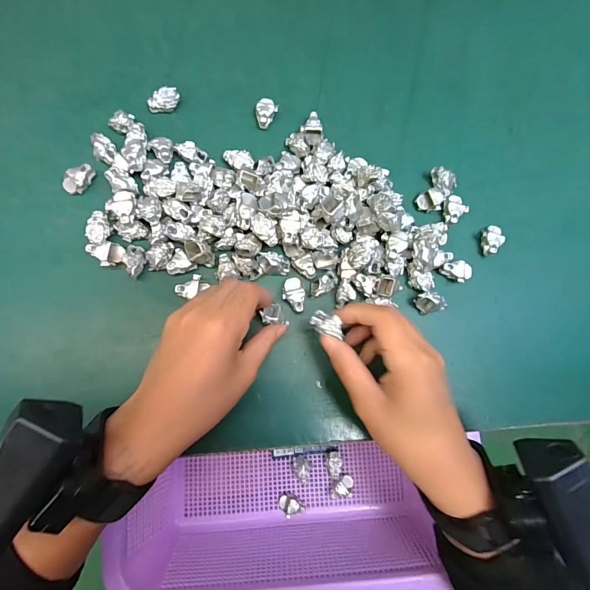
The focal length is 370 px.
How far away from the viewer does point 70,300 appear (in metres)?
0.284

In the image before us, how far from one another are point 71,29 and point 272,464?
1.423ft

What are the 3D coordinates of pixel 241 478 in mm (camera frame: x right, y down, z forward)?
(-54, 185, 375)

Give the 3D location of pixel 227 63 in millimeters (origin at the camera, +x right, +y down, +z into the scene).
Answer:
(-58, -199, 320)

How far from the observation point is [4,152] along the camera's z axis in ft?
0.981

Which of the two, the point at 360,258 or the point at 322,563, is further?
the point at 322,563

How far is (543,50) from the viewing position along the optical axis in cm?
34.1

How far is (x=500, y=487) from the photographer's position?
0.702ft

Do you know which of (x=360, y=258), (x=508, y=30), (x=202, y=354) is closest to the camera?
(x=202, y=354)

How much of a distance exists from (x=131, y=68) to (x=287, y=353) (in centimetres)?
27.3

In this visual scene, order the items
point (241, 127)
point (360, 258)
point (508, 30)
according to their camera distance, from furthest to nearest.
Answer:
1. point (508, 30)
2. point (241, 127)
3. point (360, 258)

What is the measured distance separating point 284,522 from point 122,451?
21.8 cm

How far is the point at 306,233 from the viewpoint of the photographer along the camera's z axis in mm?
272

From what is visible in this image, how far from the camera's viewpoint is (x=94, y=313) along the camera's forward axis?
0.283 meters

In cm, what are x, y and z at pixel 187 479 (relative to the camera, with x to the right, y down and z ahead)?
(-10.6, 18.4, 37.0)

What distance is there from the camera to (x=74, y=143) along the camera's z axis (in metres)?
0.297

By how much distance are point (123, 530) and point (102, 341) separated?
0.150 meters

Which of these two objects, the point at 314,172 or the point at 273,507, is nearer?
the point at 314,172

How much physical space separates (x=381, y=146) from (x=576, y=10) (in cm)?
23.2

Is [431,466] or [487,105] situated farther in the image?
[487,105]

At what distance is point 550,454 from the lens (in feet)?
0.661

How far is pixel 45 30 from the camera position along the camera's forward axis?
314 millimetres

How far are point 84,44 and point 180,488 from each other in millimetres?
410
